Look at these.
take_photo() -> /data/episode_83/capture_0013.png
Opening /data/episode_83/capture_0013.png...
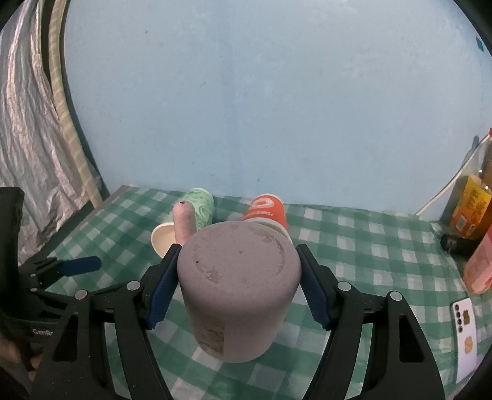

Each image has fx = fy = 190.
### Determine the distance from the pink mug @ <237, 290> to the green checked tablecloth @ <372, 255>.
approximately 298 mm

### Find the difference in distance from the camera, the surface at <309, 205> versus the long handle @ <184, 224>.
approximately 246 mm

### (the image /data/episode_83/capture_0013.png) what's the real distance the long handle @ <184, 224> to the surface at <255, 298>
approximately 91 mm

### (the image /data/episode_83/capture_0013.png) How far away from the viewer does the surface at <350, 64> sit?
approximately 220 mm

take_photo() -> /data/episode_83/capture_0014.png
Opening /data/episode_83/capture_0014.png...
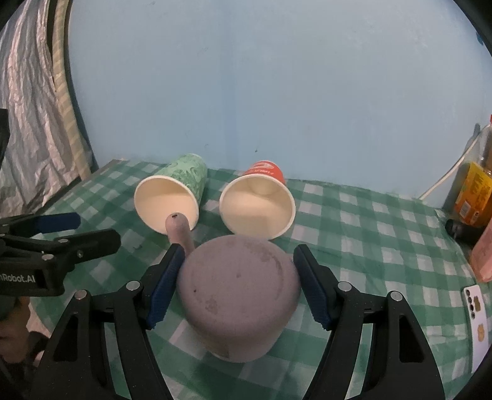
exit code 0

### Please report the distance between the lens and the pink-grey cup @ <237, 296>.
approximately 86 mm

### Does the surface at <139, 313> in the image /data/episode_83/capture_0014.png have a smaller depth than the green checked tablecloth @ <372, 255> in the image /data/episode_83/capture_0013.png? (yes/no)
yes

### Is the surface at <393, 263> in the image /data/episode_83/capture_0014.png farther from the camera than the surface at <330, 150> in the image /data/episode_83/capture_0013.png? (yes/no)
no

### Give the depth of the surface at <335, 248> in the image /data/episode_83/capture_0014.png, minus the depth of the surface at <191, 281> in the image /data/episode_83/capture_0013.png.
147 mm

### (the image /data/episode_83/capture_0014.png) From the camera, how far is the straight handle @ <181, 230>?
approximately 132 mm

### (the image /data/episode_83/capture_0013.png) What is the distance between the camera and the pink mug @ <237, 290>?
approximately 79 mm

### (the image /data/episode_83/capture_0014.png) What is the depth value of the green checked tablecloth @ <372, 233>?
approximately 249 mm

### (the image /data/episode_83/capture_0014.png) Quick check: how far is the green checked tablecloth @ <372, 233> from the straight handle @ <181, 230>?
approximately 270 mm

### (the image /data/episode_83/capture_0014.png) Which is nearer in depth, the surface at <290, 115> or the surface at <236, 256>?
the surface at <236, 256>

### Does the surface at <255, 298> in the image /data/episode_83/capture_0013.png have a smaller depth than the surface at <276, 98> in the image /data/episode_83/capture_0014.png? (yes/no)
yes

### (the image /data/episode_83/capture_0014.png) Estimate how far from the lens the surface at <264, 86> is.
approximately 289 mm

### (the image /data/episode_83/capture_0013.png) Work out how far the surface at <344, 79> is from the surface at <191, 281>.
approximately 334 mm

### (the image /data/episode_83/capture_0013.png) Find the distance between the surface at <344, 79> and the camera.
approximately 239 mm

